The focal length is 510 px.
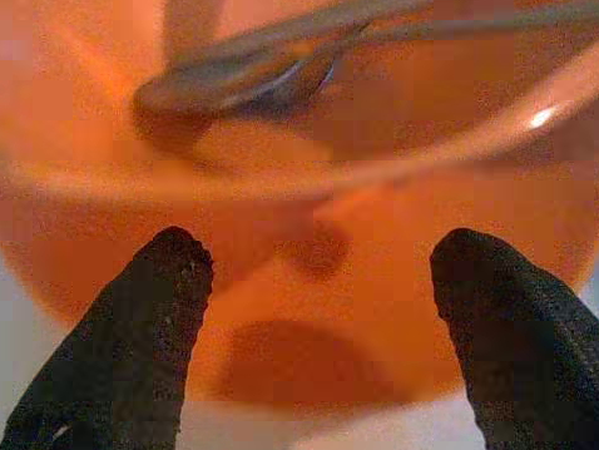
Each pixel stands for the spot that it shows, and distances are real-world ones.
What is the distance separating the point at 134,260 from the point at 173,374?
0.070 ft

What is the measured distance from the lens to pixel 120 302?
0.07 meters

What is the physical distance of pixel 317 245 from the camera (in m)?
0.14

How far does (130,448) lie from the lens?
0.208 feet

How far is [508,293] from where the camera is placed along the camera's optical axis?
0.257ft

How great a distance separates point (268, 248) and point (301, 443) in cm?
5.2

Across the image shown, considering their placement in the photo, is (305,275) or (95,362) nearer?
(95,362)

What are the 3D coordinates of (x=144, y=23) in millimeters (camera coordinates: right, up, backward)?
(-54, 70, -173)

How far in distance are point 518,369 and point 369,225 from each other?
79 mm

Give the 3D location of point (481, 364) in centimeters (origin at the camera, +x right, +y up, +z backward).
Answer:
(3.0, -2.3, -8.5)

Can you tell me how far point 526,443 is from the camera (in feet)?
0.23

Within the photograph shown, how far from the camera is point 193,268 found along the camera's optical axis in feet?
0.30

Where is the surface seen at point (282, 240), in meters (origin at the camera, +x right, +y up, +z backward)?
(-0.005, -0.004, -0.146)

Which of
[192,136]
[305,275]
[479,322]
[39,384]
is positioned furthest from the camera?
[192,136]

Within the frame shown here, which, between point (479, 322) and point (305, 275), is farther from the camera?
point (305, 275)

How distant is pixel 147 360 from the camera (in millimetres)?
68

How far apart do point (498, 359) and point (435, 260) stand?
0.03 m

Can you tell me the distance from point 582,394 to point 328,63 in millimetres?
121

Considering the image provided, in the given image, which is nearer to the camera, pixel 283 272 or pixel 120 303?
pixel 120 303

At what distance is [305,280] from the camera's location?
0.448 feet

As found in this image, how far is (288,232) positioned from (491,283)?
0.07 metres

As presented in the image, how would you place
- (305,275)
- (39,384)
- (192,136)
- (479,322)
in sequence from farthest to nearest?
1. (192,136)
2. (305,275)
3. (479,322)
4. (39,384)

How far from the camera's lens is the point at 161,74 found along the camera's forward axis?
167 millimetres
